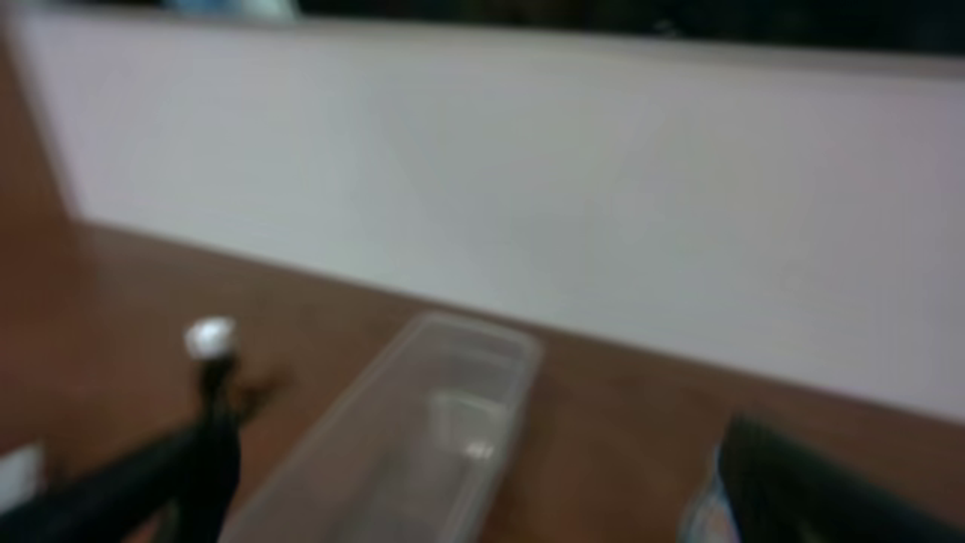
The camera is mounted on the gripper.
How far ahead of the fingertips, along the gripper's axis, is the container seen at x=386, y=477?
25 cm

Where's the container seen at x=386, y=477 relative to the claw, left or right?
Left

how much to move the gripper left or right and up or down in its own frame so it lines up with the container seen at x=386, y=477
Left by 9 cm; down by 29 cm

